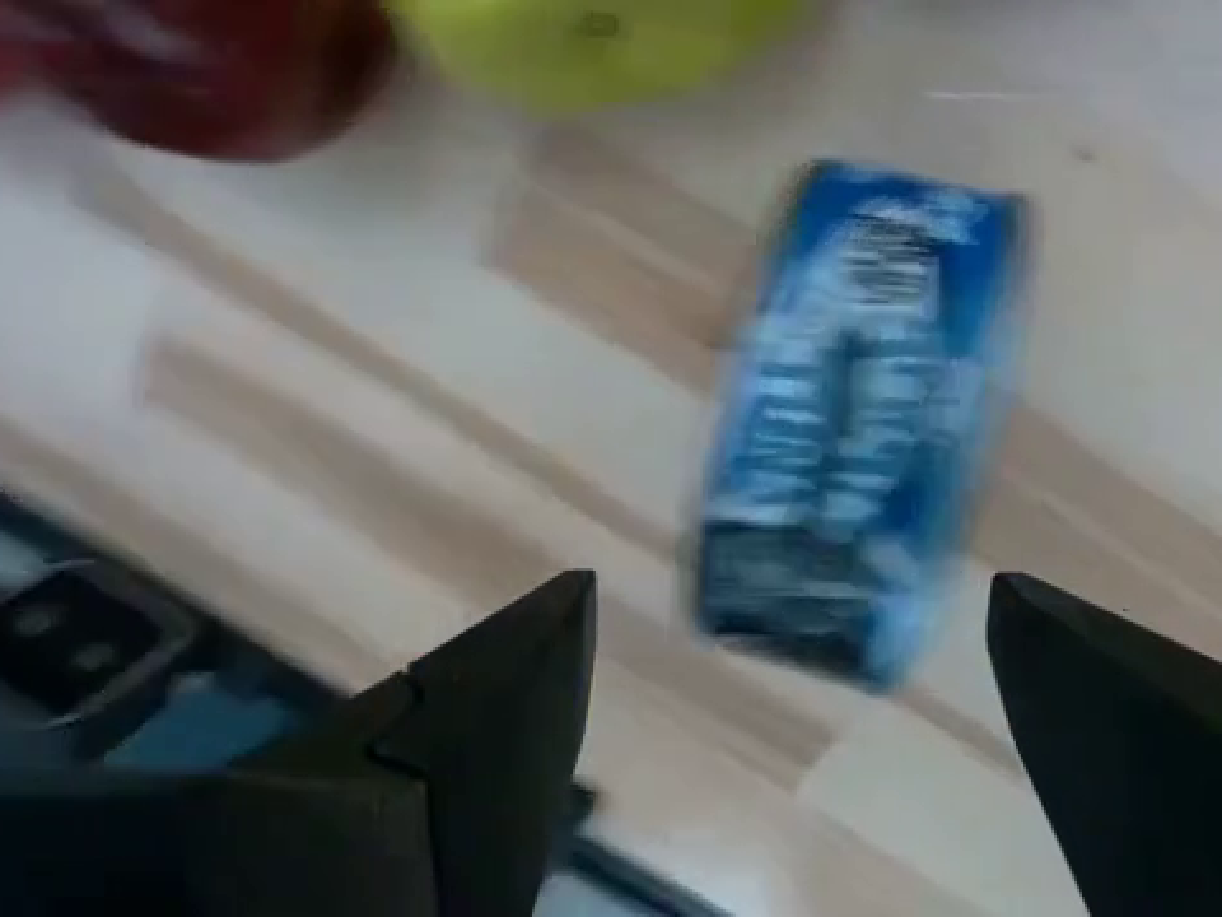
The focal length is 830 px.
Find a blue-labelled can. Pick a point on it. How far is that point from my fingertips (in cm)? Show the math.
Where the fingertips would meet: at (796, 602), depth ≈ 10.9 cm
Blue-labelled can: at (856, 429), depth ≈ 10.2 cm
Ahead = object depth - fingertip depth = 10.2 - 10.9 = -0.7 cm
Right of the fingertips ≈ 0.7 cm
Down from the fingertips ≈ -2.2 cm
Straight-line distance = √(ahead² + right² + down²) = √((-0.7)² + 0.7² + (-2.2)²) = 2.4 cm
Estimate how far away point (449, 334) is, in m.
0.20
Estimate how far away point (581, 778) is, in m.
0.24
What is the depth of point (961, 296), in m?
0.10
